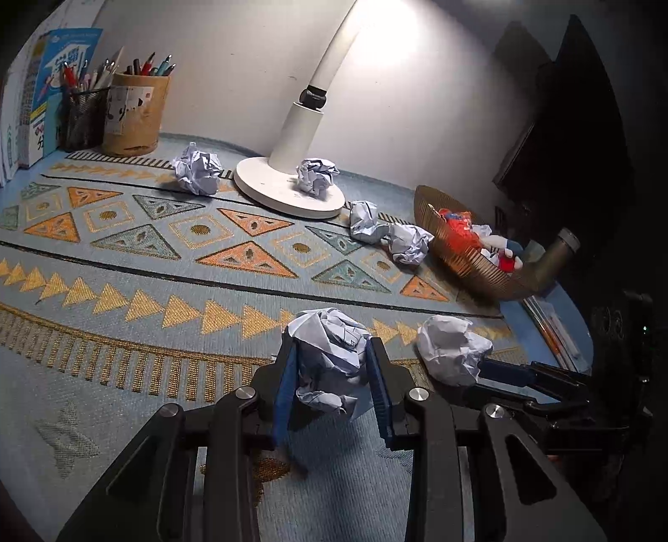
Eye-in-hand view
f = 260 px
Measured in 3D, the distance from point (183, 443) to point (152, 196) is 25cm.
In this image, point (535, 264) is behind point (536, 351) by roughly 20cm.
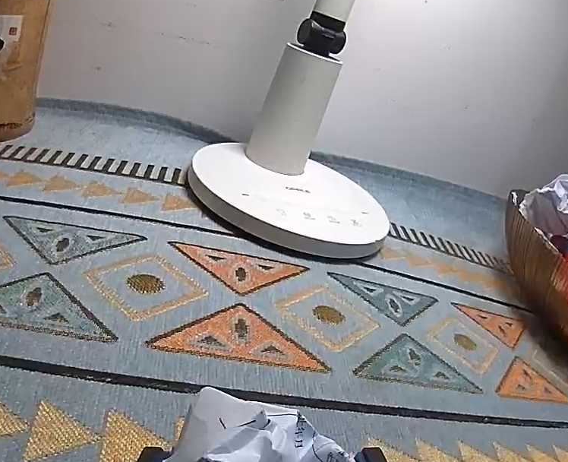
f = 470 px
Measured in 3D, the distance from point (402, 208) to point (197, 311) is 30cm.
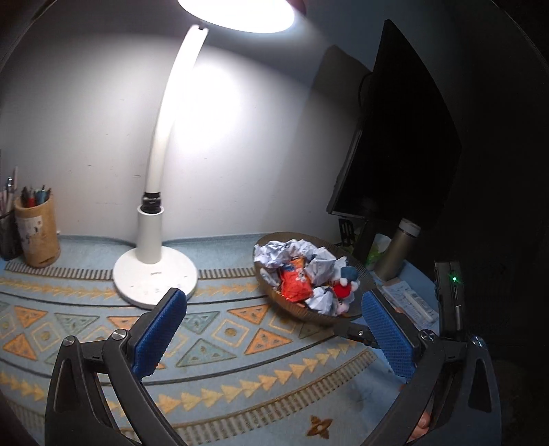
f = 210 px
Measured in 3D, the distance from point (340, 250) to point (178, 97) is 48cm.
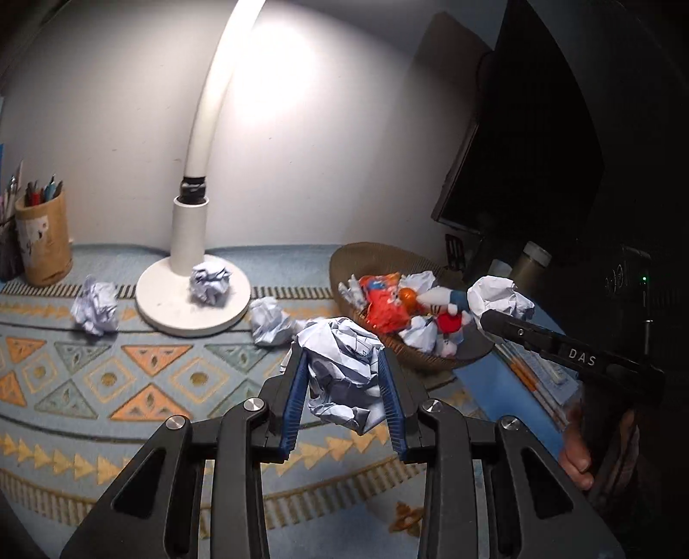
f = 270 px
Measured in 3D, the distance from point (305, 259) to point (309, 456) is 33cm.
